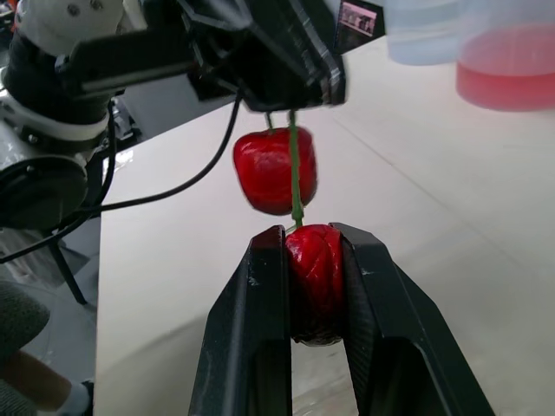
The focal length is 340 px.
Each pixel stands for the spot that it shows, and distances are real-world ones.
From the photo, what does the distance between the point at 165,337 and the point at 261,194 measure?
293 millimetres

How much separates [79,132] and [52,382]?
939 mm

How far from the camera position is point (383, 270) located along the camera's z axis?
6.8cm

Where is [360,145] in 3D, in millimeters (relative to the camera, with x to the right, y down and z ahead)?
(117, -91, 481)

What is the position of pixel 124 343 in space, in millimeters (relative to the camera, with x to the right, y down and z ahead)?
(-158, 139, 347)

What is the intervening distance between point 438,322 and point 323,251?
27mm

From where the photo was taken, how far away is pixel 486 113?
461mm

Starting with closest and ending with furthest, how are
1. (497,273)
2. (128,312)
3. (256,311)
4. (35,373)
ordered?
(256,311) → (497,273) → (128,312) → (35,373)

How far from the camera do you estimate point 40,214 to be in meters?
0.233

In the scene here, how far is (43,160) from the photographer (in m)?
0.217

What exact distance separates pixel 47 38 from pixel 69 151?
2.88 inches

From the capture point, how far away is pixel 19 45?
0.608 ft

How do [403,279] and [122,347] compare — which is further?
[122,347]

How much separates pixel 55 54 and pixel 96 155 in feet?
0.305

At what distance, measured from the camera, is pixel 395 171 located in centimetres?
42.3

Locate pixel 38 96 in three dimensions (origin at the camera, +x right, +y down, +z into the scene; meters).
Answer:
(-0.141, -0.067, 0.199)

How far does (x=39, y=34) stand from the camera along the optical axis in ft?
0.583

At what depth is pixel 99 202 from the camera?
0.319 m

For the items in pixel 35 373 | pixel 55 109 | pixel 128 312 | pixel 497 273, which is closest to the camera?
pixel 55 109

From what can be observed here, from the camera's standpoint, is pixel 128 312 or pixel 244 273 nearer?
pixel 244 273

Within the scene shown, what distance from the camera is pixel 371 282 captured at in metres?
0.065

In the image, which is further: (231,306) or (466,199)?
(466,199)

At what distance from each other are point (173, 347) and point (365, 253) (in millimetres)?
308
